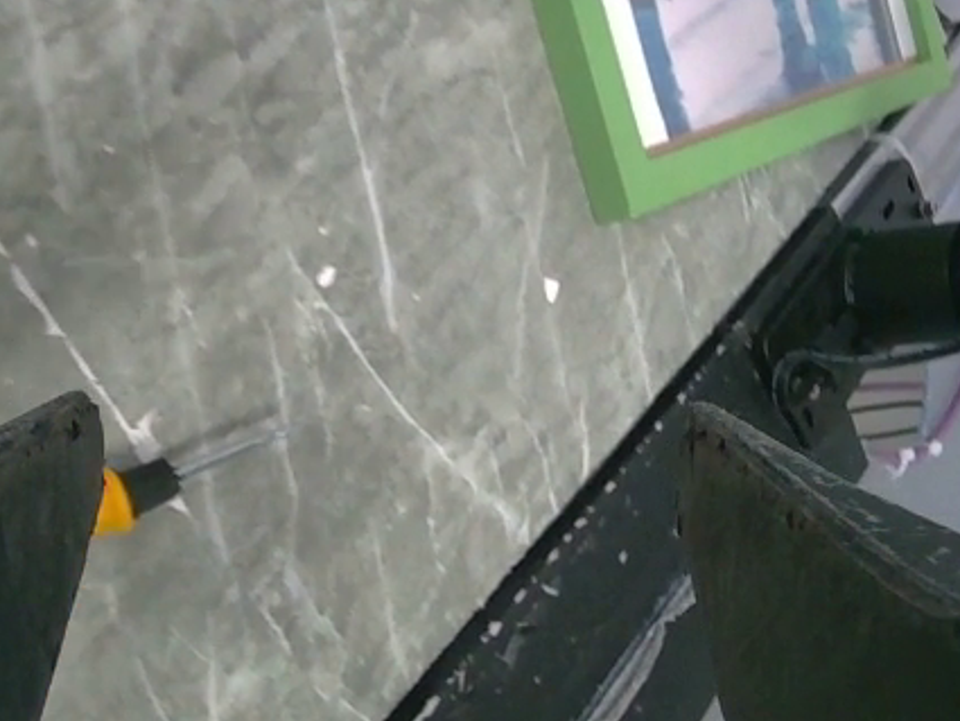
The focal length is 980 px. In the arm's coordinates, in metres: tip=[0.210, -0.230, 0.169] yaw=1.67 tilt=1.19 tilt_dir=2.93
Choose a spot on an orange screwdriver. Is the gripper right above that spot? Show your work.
Orange screwdriver: pixel (138, 487)
Spot straight below the gripper: (57, 446)
Error right in the picture ~ 0.019 m
Error up in the picture ~ -0.011 m
Picture right, in the arm's axes = (cos(yaw), sin(yaw)) = (cos(1.67), sin(1.67)) = (-0.099, 0.995)
Picture up, in the arm's axes = (-sin(yaw), cos(yaw)) = (-0.995, -0.099)
Move = error right * picture right + error up * picture up = 0.019 * (-0.099, 0.995) + (-0.011) * (-0.995, -0.099) = (0.009, 0.020) m
Target = tip + move = (0.210, -0.230) + (0.009, 0.020) = (0.219, -0.210) m
Length of the move = sqrt(0.009**2 + 0.020**2) = 0.022 m
Lined up (within 0.02 m)? 0.022 >= 0.02, so no
